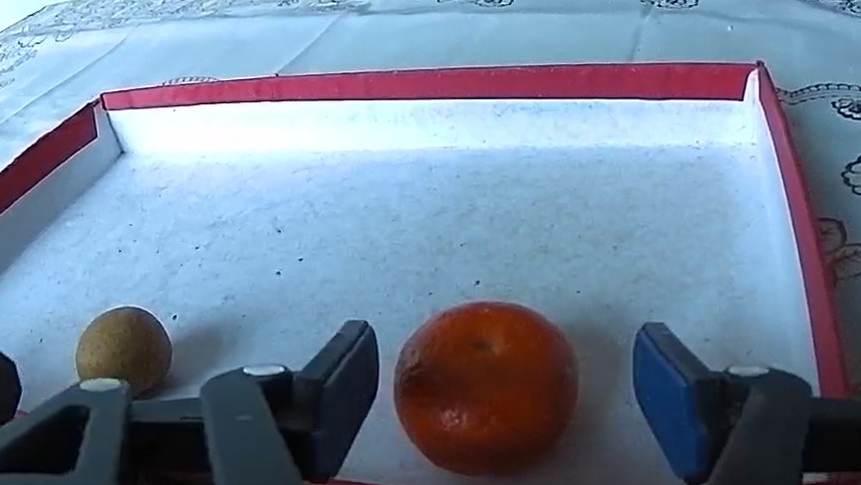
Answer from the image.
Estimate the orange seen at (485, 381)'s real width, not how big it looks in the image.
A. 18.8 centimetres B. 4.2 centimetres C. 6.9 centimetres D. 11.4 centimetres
B. 4.2 centimetres
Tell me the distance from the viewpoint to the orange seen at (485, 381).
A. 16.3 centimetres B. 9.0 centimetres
A. 16.3 centimetres
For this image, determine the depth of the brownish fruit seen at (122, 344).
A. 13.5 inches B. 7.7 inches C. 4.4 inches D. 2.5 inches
B. 7.7 inches
